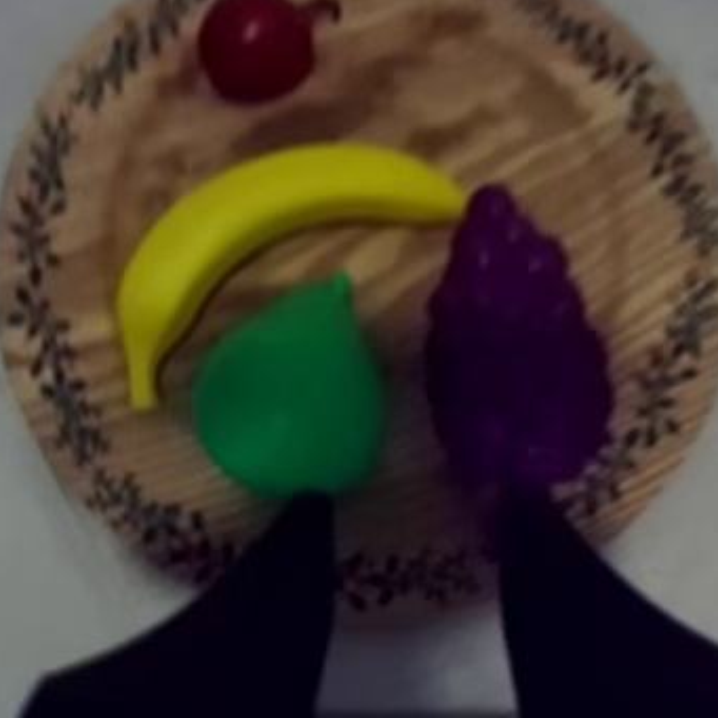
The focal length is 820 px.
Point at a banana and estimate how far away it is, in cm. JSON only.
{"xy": [306, 186], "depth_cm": 28.8}
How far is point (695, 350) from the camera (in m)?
0.315
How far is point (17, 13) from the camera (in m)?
0.321
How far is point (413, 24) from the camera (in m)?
0.341
